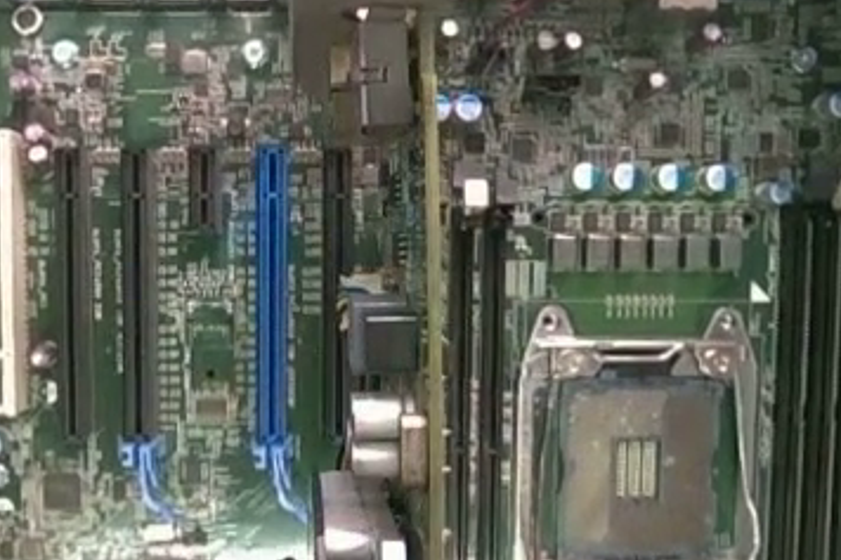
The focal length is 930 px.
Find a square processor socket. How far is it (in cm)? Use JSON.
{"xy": [629, 471], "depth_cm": 29.4}
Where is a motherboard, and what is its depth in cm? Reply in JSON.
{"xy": [157, 251], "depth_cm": 28.9}
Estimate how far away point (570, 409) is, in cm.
29.1
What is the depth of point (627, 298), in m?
0.291
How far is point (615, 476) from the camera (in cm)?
29.4
